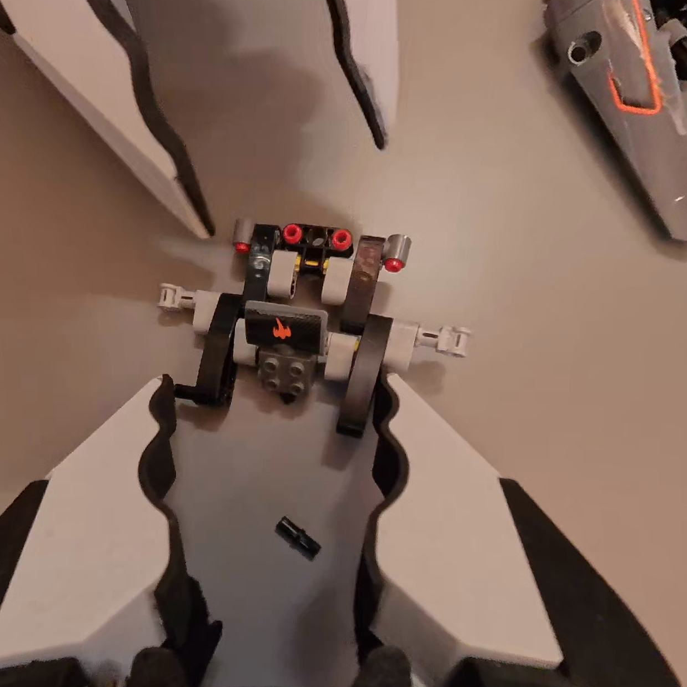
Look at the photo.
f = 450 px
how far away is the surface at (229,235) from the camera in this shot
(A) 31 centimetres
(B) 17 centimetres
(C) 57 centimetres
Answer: (B) 17 centimetres
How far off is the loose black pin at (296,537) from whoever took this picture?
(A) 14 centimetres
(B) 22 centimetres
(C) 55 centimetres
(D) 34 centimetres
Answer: (A) 14 centimetres
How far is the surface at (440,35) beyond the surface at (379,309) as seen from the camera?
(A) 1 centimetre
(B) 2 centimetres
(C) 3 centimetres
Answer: (C) 3 centimetres
